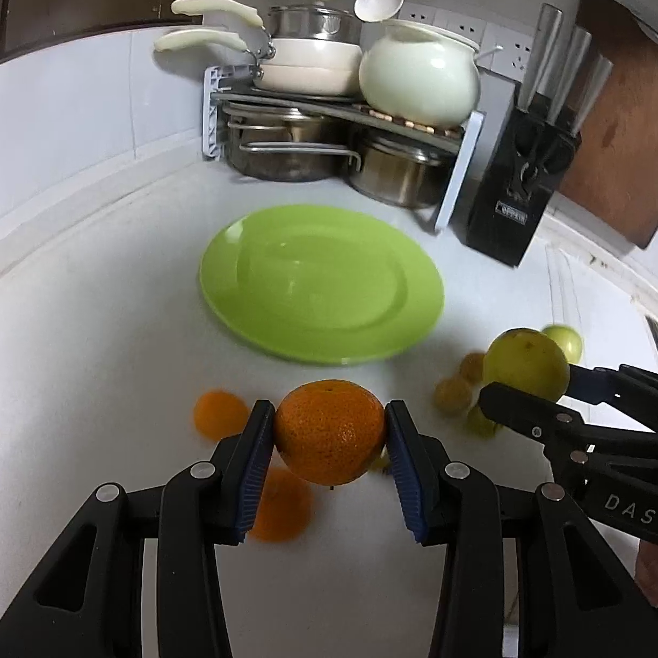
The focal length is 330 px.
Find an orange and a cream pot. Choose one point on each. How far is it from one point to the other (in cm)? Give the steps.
Orange: pixel (328, 426), depth ≈ 10.0 cm
Cream pot: pixel (418, 74), depth ≈ 27.8 cm
Difference in the image plane ≈ 32.2 cm
Depth difference = 27.8 - 10.0 = 17.8 cm
Total distance = √(difference in the image plane² + depth difference²) = √(32.2² + 17.8²) = 36.8 cm
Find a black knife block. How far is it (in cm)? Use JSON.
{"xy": [516, 188], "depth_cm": 33.2}
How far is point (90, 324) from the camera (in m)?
0.230
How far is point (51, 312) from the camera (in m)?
0.230
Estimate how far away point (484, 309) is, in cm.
31.9
